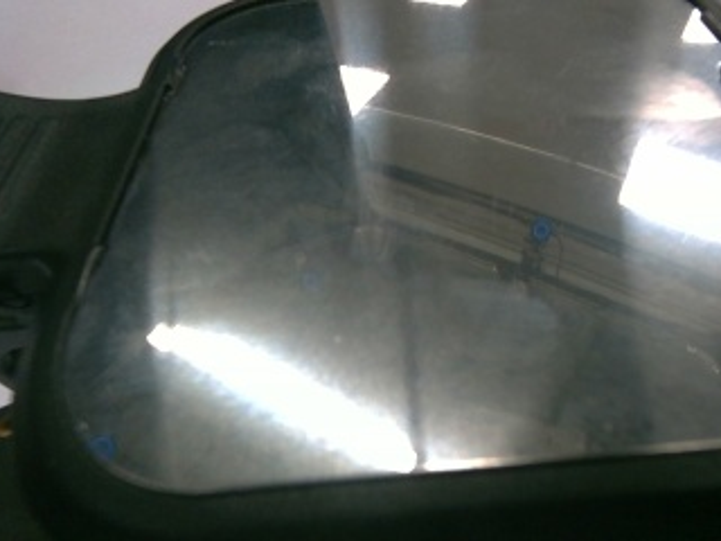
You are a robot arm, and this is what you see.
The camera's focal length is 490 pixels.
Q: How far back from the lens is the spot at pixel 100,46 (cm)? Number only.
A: 30.1
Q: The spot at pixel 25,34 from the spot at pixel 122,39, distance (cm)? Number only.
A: 6.3
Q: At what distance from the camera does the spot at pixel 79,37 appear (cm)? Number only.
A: 30.9
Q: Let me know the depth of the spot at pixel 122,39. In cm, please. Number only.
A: 30.4
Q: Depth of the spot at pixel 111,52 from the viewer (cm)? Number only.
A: 29.6
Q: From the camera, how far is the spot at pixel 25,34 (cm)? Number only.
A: 31.7
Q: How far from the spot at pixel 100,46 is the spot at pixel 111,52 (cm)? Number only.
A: 1.2
